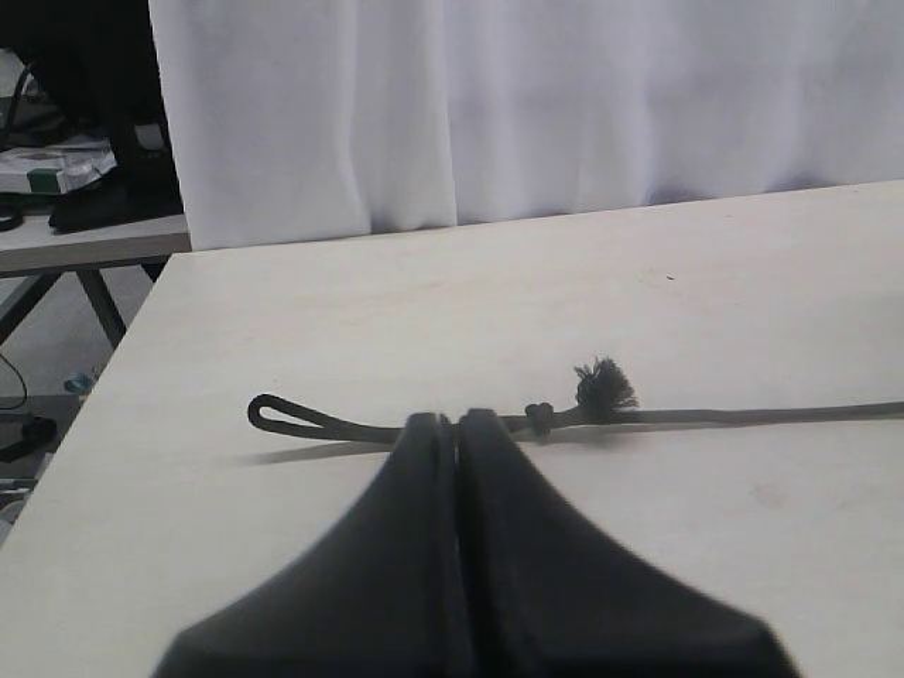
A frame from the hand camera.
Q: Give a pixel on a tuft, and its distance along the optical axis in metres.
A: (606, 386), 0.439 m
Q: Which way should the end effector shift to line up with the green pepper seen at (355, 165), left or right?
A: not found
